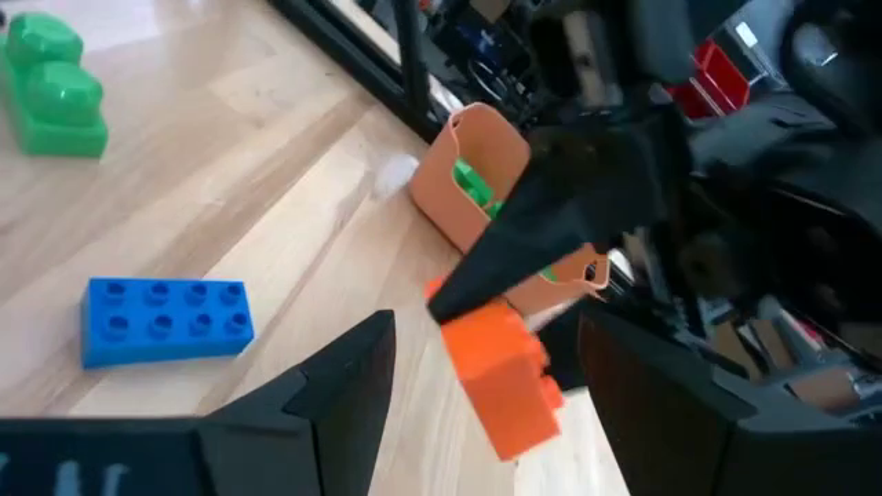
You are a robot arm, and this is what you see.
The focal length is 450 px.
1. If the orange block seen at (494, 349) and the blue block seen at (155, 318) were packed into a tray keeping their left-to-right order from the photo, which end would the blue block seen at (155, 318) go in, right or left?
left
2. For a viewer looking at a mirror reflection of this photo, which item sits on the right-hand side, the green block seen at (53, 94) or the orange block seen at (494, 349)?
the green block
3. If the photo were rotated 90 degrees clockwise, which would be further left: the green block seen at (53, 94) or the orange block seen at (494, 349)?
the orange block
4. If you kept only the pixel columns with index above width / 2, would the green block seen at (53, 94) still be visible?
no
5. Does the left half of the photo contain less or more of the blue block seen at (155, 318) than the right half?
more
